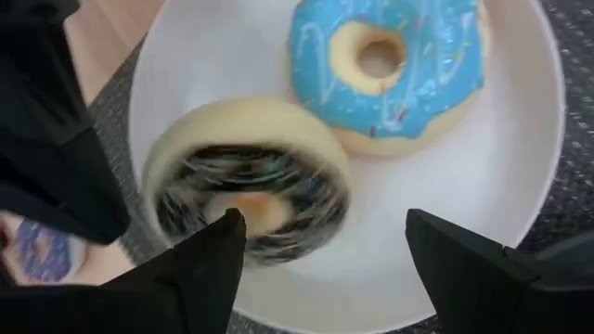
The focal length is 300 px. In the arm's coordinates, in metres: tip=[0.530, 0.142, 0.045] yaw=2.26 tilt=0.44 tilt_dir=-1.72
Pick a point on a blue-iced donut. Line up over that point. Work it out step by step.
Blue-iced donut: pixel (385, 69)
Where the gripper would land: (332, 216)
Gap right in the image ≈ 0.019 m
Gap up in the image ≈ 0.059 m
Image right, in the arm's axes = (cos(yaw), sin(yaw)) = (cos(2.26), sin(2.26)) = (-0.636, 0.772)
Image up, in the arm's axes = (-sin(yaw), cos(yaw)) = (-0.772, -0.636)
Move = gap right * image right + gap up * image up = 0.019 * (-0.636, 0.772) + 0.059 * (-0.772, -0.636) = (-0.058, -0.023) m
Target = tip + move = (0.530, 0.142) + (-0.058, -0.023) = (0.472, 0.119) m
Distance to move = sqrt((-0.058)^2 + (-0.023)^2) = 0.062 m
Lined up already (within 0.02 m)? 0.062 >= 0.02, so no
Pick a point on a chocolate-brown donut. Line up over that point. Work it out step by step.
Chocolate-brown donut: pixel (247, 189)
Where the gripper would land: (332, 216)
Gap right in the image ≈ -0.025 m
Gap up in the image ≈ 0.013 m
Image right, in the arm's axes = (cos(yaw), sin(yaw)) = (cos(2.26), sin(2.26)) = (-0.636, 0.772)
Image up, in the arm's axes = (-sin(yaw), cos(yaw)) = (-0.772, -0.636)
Move = gap right * image right + gap up * image up = -0.025 * (-0.636, 0.772) + 0.013 * (-0.772, -0.636) = (0.006, -0.028) m
Target = tip + move = (0.530, 0.142) + (0.006, -0.028) = (0.536, 0.114) m
Distance to move = sqrt(0.006^2 + (-0.028)^2) = 0.029 m
Lined up already (within 0.02 m)? 0.029 >= 0.02, so no
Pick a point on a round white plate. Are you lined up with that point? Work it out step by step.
Round white plate: pixel (502, 186)
Where the gripper would land: (332, 216)
Gap right in the image ≈ 0.066 m
Gap up in the image ≈ 0.012 m
Image right, in the arm's axes = (cos(yaw), sin(yaw)) = (cos(2.26), sin(2.26)) = (-0.636, 0.772)
Image up, in the arm's axes = (-sin(yaw), cos(yaw)) = (-0.772, -0.636)
Move = gap right * image right + gap up * image up = 0.066 * (-0.636, 0.772) + 0.012 * (-0.772, -0.636) = (-0.051, 0.043) m
Target = tip + move = (0.530, 0.142) + (-0.051, 0.043) = (0.479, 0.185) m
Distance to move = sqrt((-0.051)^2 + 0.043^2) = 0.067 m
Lined up (within 0.02 m)? 0.067 >= 0.02, so no
